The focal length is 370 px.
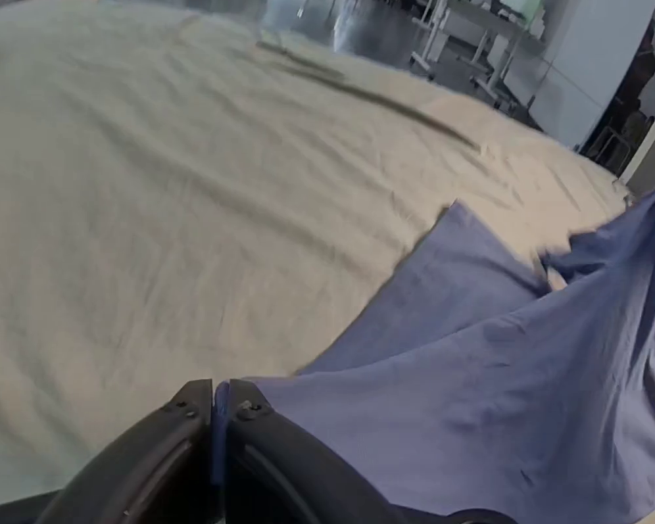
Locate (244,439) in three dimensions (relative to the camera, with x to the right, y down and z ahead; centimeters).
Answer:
(-1.6, 4.0, 7.7)

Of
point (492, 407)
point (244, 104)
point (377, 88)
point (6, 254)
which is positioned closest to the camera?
point (6, 254)

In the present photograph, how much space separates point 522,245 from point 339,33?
326.5 cm

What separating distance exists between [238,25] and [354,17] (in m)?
3.811

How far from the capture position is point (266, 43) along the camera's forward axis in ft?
2.176

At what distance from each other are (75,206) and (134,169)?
0.072 m

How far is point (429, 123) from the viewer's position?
0.638 metres

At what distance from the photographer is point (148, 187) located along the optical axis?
0.972 feet

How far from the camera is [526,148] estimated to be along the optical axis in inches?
30.90

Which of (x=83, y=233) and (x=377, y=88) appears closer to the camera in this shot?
(x=83, y=233)

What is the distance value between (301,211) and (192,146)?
135 mm

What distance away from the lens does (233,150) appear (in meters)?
0.376

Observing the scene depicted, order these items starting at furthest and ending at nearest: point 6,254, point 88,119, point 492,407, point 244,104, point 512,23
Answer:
point 512,23, point 244,104, point 88,119, point 492,407, point 6,254

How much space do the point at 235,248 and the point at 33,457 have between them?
0.682 ft

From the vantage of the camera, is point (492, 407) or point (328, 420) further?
point (492, 407)

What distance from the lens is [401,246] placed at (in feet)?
1.206

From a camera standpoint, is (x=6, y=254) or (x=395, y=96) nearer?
(x=6, y=254)

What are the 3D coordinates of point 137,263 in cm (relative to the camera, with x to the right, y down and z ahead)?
(-13.6, 0.3, 24.5)

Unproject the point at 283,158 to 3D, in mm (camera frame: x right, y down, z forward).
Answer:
(-46, -114, 397)

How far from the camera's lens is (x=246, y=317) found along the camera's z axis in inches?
10.01

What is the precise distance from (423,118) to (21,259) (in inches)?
25.29

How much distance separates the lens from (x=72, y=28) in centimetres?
48.9

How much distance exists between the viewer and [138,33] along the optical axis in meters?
0.538
